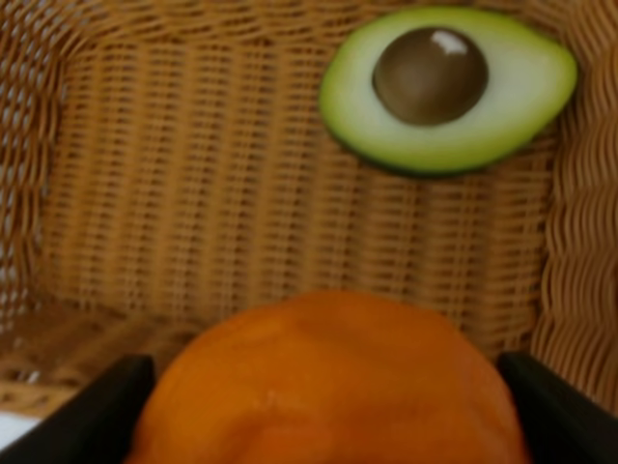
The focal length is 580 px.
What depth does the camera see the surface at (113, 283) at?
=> About 27.2 cm.
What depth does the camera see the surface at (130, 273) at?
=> About 27.1 cm.
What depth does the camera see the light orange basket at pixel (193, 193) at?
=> About 27.1 cm.
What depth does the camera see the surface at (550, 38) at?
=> About 23.0 cm.
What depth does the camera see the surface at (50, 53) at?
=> About 28.5 cm.
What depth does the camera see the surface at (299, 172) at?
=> About 25.8 cm.
